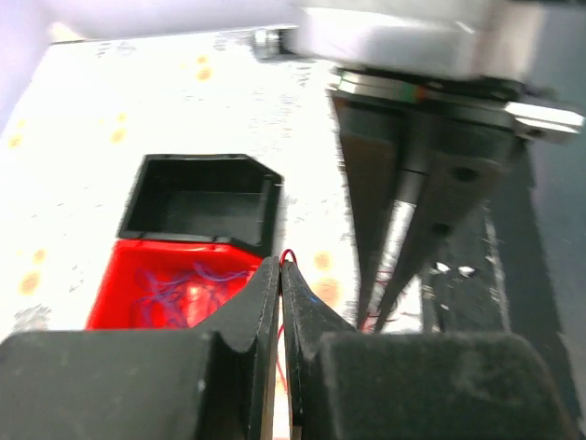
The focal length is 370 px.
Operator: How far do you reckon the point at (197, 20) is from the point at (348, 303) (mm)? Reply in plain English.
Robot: Estimated: 624 mm.
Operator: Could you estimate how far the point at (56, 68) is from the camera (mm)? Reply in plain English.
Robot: That's 711 mm.
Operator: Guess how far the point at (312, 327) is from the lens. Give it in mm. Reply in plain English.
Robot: It's roughly 79 mm from the lens.
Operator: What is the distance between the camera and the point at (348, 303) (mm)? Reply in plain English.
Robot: Somewhere near 429 mm.
